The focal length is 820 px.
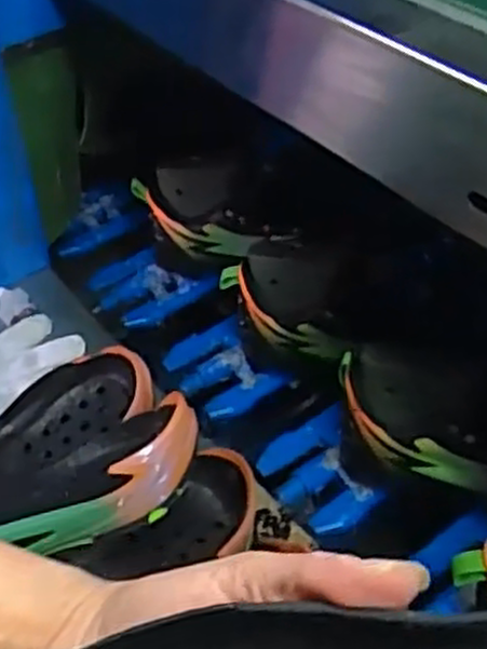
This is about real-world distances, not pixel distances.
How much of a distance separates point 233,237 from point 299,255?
113 millimetres

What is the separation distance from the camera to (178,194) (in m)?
0.79

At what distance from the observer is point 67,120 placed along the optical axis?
80.8 cm

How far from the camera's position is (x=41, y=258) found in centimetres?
81.1

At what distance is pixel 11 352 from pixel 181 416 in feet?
0.86

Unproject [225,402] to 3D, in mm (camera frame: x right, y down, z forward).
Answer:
(-18, 68, 750)

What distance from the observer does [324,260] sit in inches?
27.58

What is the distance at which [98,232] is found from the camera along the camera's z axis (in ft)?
2.98

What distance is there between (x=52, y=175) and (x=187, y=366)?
0.25 metres

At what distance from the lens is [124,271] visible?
85.7 cm

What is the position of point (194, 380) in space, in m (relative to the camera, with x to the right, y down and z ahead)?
(-0.045, 0.049, 0.750)

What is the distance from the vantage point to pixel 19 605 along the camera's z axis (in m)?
0.27

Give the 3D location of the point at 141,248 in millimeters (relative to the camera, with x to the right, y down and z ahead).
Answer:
(-111, -83, 878)

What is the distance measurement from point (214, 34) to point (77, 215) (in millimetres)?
345

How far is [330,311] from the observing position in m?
0.70

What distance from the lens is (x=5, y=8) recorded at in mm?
636
